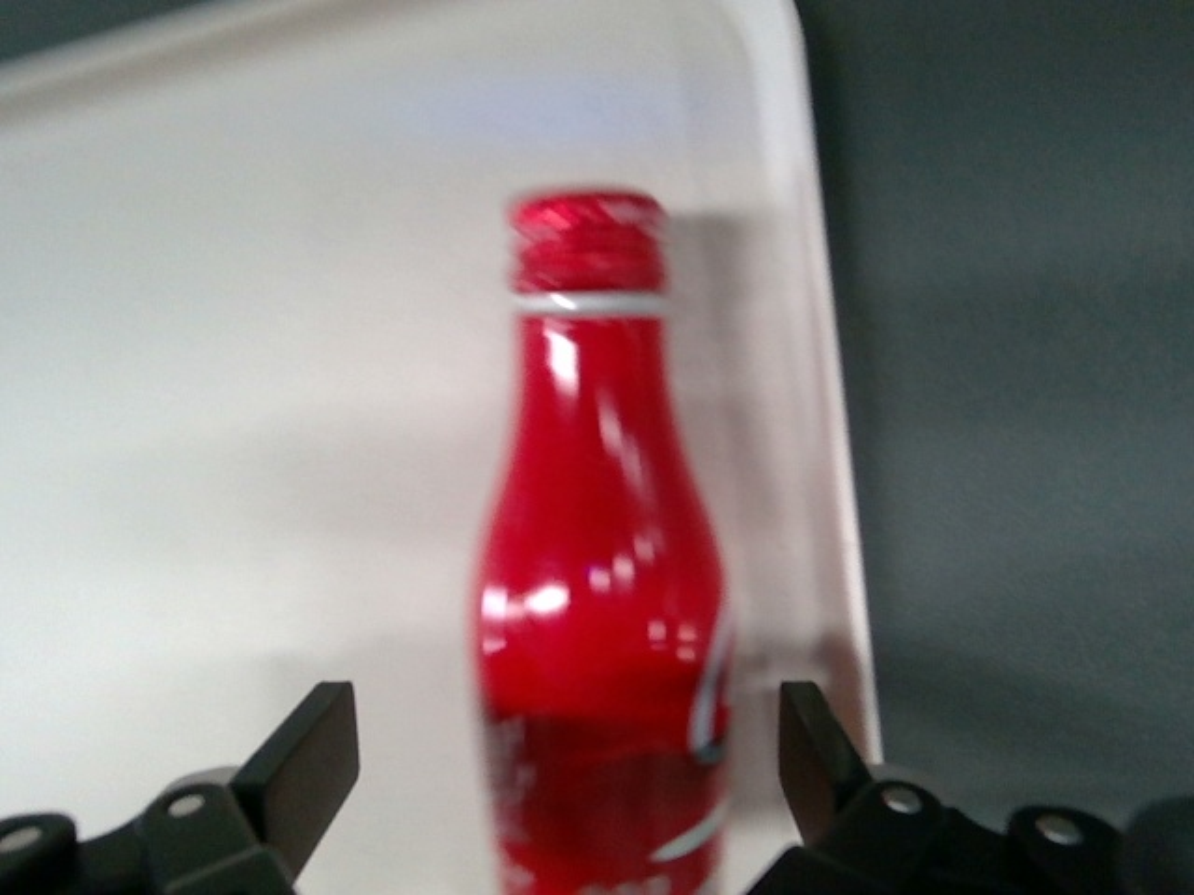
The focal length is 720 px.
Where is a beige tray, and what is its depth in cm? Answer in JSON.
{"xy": [243, 373], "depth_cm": 18.2}
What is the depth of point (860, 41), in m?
0.15
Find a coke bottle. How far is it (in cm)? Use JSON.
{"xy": [597, 597], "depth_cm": 13.6}
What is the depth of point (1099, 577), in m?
0.15
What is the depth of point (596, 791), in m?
0.14
